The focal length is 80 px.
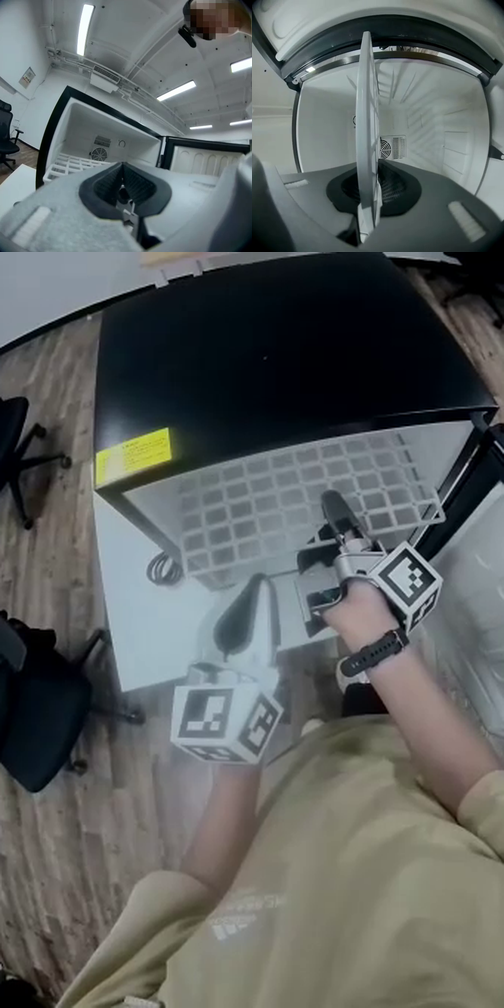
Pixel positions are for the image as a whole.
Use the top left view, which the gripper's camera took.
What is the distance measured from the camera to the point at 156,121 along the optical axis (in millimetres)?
3902

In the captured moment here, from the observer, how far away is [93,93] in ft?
8.191

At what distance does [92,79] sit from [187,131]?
6896 millimetres

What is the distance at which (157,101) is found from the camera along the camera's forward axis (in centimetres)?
339.6

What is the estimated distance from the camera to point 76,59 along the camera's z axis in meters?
1.671

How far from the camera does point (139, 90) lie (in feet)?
7.299

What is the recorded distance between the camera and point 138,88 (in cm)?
217.6

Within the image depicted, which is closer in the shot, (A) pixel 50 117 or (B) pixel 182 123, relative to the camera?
(A) pixel 50 117

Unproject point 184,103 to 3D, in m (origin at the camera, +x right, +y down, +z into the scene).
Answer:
(2.813, -1.067, 3.138)

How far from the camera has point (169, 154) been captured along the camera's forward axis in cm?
28.2

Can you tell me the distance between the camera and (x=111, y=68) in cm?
218.9

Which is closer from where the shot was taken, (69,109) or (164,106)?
(69,109)

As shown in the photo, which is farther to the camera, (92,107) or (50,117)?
(92,107)

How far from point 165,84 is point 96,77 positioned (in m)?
2.466

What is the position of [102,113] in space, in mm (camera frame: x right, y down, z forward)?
(-57, -30, 181)

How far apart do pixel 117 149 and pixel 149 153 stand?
0.177 m

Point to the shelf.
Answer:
[72,163]

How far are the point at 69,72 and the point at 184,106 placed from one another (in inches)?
209.90
